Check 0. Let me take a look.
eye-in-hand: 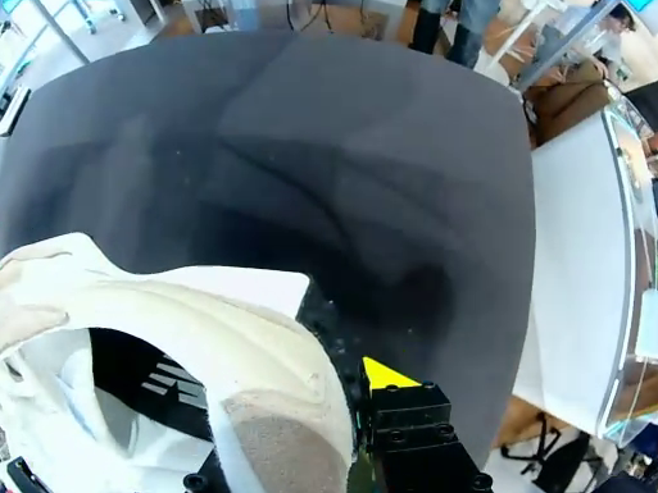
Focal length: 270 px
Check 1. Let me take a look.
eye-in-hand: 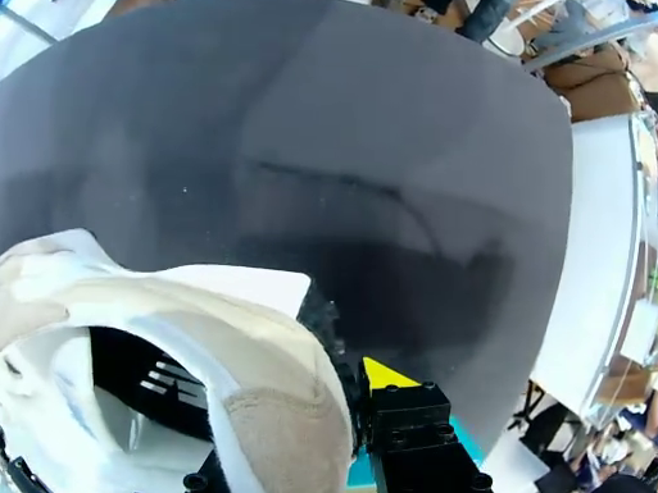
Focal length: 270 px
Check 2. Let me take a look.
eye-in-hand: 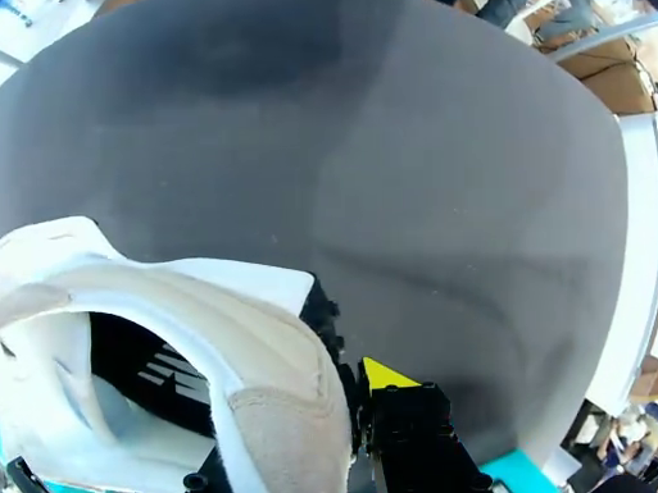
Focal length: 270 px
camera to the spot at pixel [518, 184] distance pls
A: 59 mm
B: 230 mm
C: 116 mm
B
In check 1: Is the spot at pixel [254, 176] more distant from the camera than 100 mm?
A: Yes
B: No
A
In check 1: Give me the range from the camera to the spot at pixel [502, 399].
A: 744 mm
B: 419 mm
B
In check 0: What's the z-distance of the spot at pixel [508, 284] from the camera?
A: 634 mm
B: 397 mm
B
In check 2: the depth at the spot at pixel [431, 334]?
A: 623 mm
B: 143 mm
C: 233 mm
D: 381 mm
C
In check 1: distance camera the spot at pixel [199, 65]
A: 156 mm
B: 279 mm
B
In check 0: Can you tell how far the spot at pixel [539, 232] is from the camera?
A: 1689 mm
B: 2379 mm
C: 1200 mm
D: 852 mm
D
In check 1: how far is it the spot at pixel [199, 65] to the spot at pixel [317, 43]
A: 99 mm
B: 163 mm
B
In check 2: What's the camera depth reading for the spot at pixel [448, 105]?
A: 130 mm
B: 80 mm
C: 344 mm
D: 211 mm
D
